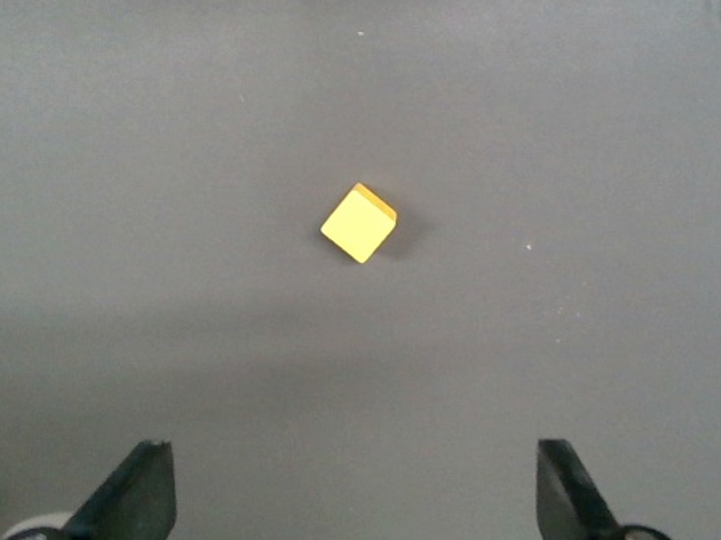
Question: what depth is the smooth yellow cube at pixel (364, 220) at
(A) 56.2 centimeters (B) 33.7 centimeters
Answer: A

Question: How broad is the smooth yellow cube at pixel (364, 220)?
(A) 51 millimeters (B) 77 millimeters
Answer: A

